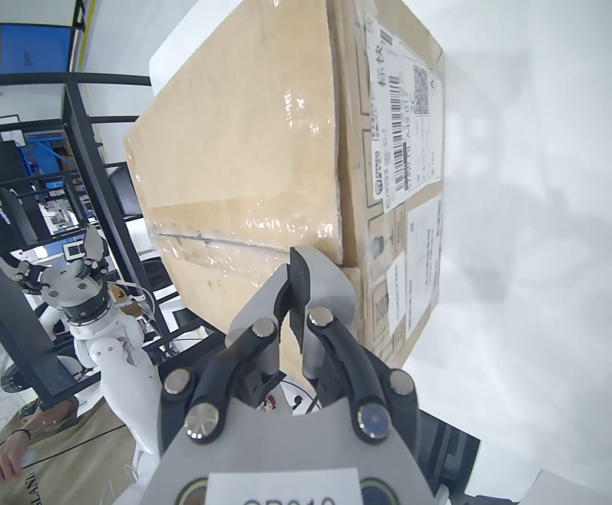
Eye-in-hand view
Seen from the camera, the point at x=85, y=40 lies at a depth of 233 centimeters.
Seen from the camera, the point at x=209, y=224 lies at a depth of 18 centimeters.
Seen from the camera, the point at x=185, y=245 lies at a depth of 24 centimeters.
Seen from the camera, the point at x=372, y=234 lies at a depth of 12 centimeters.
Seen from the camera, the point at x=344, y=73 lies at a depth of 8 centimeters.
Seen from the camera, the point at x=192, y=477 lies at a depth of 5 centimeters.
